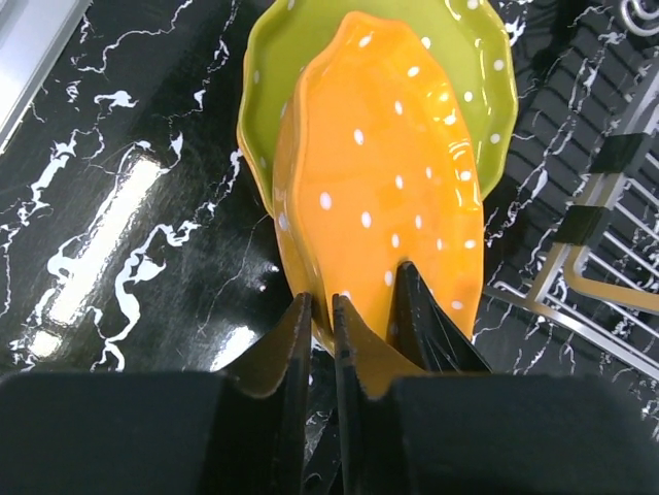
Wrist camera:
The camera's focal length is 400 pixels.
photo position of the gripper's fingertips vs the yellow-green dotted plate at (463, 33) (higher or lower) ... lower
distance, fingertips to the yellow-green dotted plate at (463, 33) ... 22 centimeters
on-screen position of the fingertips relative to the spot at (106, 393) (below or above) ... above
